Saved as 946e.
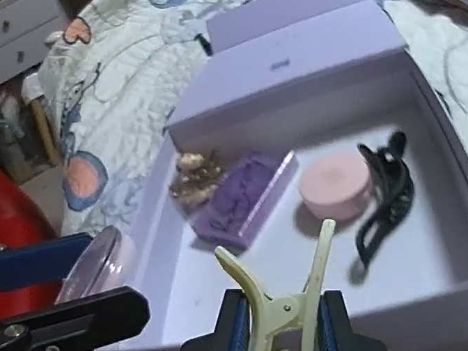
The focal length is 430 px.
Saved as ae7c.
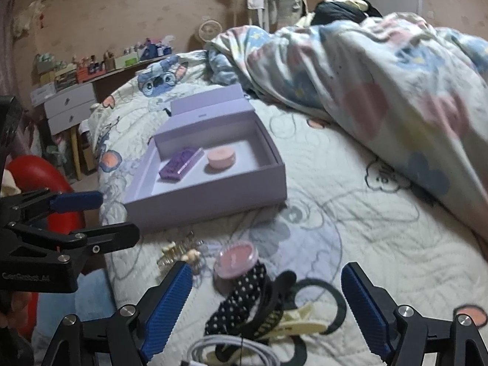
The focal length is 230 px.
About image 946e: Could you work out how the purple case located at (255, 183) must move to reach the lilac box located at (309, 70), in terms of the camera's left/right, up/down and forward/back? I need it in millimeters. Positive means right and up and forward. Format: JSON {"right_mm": 43, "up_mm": 92, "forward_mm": 10}
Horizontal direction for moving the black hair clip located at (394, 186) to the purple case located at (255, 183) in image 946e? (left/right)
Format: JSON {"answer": "left"}
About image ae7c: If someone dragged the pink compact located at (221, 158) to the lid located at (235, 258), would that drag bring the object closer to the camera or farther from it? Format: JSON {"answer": "closer"}
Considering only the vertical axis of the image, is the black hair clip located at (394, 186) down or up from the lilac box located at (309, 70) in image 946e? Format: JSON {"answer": "down"}
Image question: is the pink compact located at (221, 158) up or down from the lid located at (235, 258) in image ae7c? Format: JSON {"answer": "up"}
